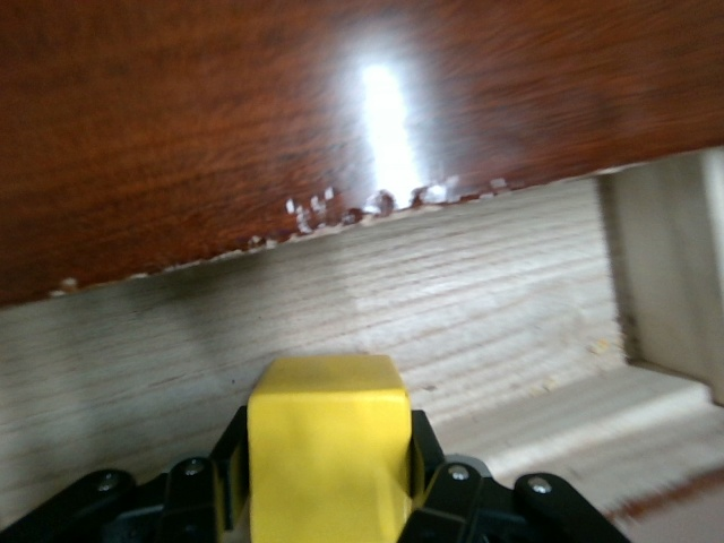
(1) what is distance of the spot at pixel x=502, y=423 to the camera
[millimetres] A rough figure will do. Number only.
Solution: 202
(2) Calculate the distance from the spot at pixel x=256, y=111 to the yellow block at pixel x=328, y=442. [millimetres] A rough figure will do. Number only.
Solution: 97
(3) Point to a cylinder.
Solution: not found
